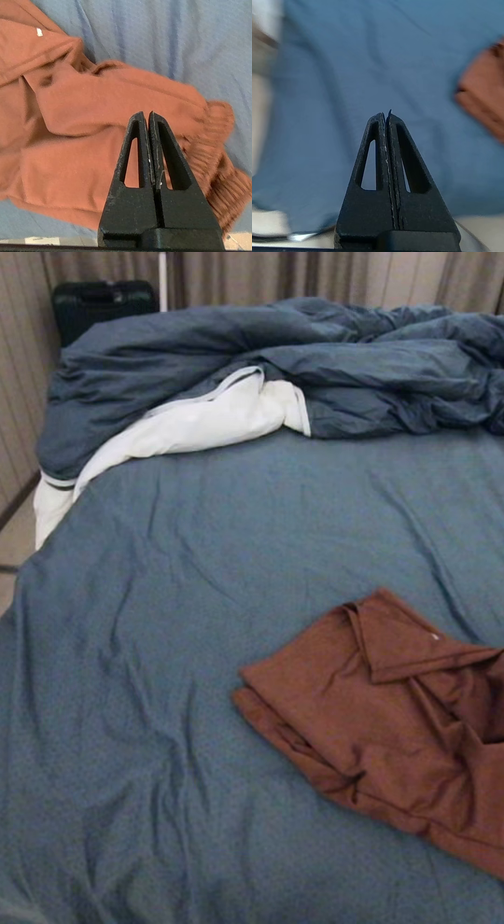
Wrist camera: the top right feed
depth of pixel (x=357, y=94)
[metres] 0.403 metres
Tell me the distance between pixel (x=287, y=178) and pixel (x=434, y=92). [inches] 12.4 inches
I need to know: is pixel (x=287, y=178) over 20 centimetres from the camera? yes
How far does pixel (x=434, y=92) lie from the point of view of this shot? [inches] 18.2 inches
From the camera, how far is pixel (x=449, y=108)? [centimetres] 46.7 centimetres
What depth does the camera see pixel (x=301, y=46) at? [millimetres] 385 millimetres
